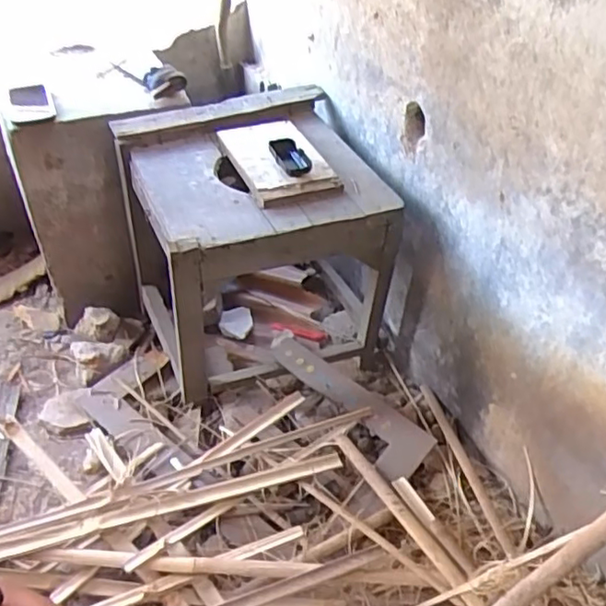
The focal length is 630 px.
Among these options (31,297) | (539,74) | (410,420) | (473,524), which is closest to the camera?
(539,74)

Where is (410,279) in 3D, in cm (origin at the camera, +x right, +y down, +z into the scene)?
(21.7, -4.7, 127.1)

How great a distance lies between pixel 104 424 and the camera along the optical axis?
1.198 metres

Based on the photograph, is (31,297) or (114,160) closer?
(114,160)

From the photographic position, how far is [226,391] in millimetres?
1263

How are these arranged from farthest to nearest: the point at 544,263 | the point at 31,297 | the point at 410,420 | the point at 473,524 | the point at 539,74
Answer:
the point at 31,297 → the point at 410,420 → the point at 473,524 → the point at 544,263 → the point at 539,74

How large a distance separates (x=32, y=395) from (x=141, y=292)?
0.999ft

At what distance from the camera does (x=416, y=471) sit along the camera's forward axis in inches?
46.07

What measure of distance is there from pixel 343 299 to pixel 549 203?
67.6cm

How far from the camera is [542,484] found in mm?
1079

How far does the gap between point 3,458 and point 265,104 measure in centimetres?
87.0

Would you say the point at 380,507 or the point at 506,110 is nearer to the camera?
the point at 506,110

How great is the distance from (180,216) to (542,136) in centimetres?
57.1

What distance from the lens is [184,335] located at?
1160 millimetres

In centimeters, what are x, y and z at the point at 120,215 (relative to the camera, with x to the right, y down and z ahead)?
(-37.8, -18.2, 130.0)

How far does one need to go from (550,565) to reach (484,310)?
48.9 centimetres

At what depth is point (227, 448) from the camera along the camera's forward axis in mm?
1128

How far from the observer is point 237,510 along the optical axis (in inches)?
42.38

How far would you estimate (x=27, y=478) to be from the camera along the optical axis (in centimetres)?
111.8

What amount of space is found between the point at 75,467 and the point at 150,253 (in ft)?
1.505

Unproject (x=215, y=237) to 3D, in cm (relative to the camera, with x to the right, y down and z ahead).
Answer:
(-14.1, -10.5, 100.5)

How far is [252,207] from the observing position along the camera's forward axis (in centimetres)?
108.2

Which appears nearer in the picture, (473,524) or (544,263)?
(544,263)
